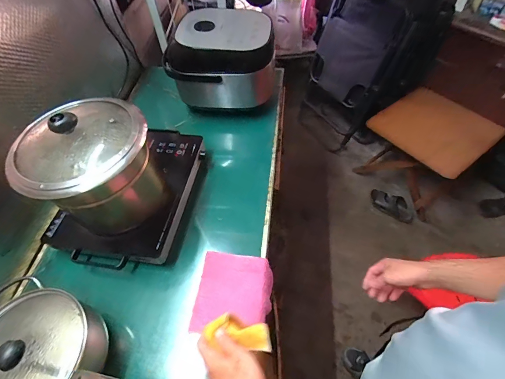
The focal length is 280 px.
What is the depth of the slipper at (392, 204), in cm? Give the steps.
Edges: (370, 192), (413, 216)
Actual span parallel to the image plane ≈ 29.1 cm
Span in the image = sqrt((413 - 370)^2 + (216 - 192)^2) = 49 px
Distance = focal length * actual span / span in the image = 280 * 29.1 / 49 = 166.3 cm
